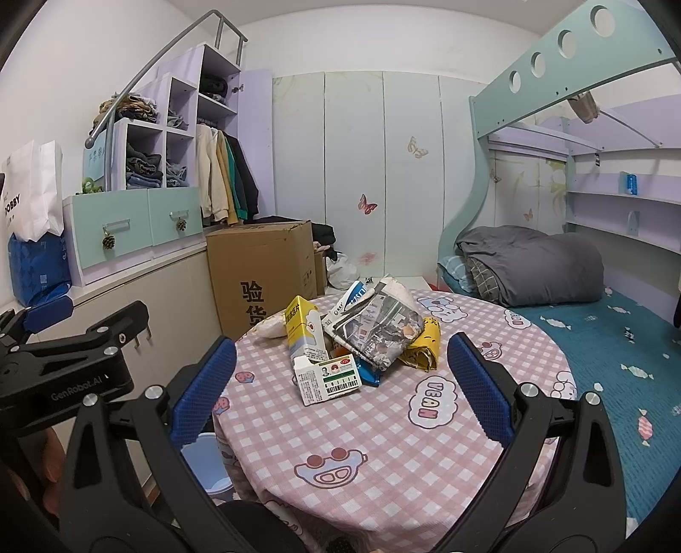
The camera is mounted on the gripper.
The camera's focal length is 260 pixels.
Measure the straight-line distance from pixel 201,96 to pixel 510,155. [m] about 2.03 m
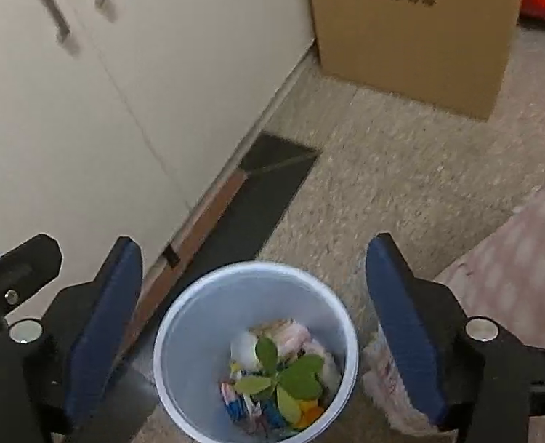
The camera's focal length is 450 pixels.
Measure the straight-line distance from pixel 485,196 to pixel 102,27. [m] about 0.76 m
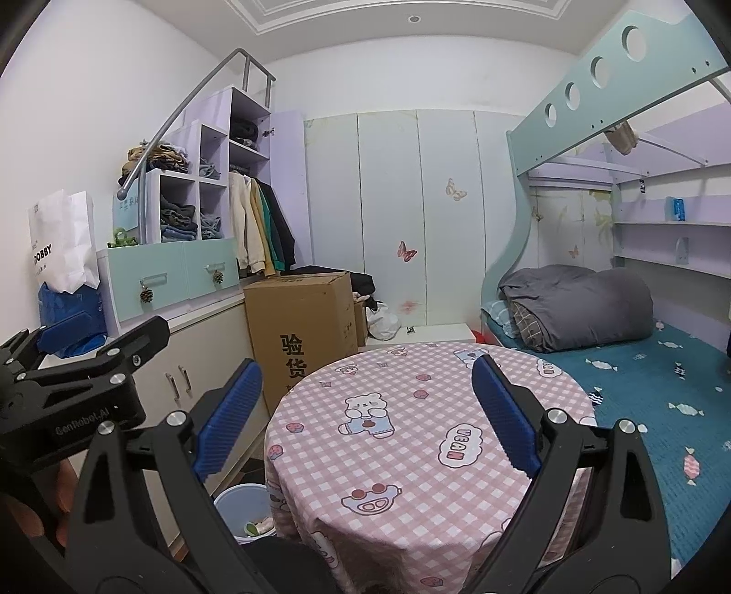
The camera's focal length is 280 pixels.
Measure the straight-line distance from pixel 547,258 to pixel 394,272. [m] about 1.07 m
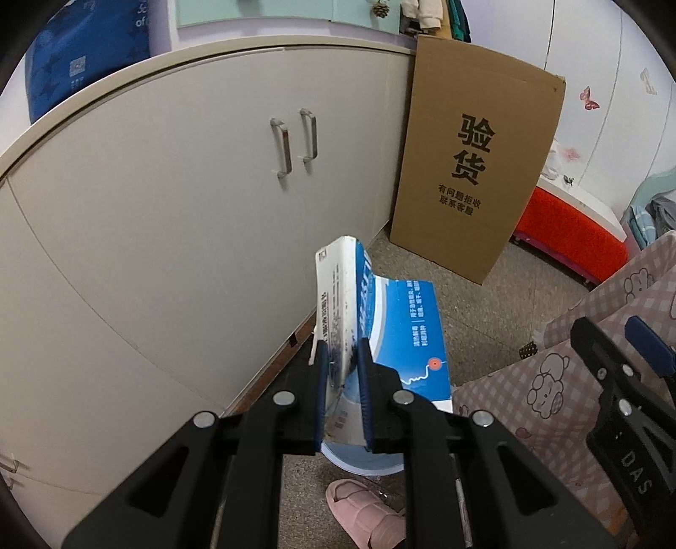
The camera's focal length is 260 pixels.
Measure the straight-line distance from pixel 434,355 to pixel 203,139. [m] about 0.32 m
